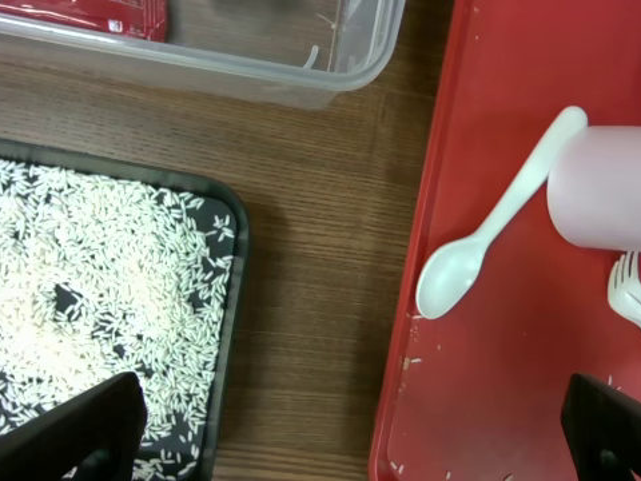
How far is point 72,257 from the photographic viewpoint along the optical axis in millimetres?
237

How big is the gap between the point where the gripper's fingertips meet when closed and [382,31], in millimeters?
132

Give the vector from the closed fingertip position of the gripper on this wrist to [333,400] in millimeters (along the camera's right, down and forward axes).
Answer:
(1, 64, 170)

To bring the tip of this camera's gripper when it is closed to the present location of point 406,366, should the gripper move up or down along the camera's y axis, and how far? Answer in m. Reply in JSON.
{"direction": "down", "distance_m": 0.044}

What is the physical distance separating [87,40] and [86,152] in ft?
0.214

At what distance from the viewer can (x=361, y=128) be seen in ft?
0.824

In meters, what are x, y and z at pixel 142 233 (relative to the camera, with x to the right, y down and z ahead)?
(-0.094, -0.004, 0.240)

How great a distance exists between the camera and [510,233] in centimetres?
26.3

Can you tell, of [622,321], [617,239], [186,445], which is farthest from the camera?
[622,321]

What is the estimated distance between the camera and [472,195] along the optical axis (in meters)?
0.258

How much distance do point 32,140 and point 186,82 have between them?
8.4cm

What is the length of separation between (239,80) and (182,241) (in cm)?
9.0

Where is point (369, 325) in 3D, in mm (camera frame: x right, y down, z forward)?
(30, 52, 263)

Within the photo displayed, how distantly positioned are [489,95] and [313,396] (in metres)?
0.211

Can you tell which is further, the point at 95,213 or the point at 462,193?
the point at 462,193

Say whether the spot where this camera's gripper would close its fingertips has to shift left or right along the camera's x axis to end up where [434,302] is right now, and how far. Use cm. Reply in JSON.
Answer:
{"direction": "right", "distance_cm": 6.2}

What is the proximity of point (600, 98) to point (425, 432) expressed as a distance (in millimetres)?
241

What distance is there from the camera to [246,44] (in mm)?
239

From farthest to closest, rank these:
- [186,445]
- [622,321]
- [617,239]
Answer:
[622,321], [186,445], [617,239]

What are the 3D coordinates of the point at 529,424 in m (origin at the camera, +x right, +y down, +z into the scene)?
(0.140, 0.123, 0.277)

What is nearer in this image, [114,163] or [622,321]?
[114,163]

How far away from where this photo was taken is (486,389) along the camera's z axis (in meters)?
0.272

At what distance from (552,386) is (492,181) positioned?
14.5cm

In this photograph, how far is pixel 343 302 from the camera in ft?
0.853

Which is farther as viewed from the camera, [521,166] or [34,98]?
[521,166]

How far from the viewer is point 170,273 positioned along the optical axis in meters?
0.244

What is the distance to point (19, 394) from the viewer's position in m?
0.239
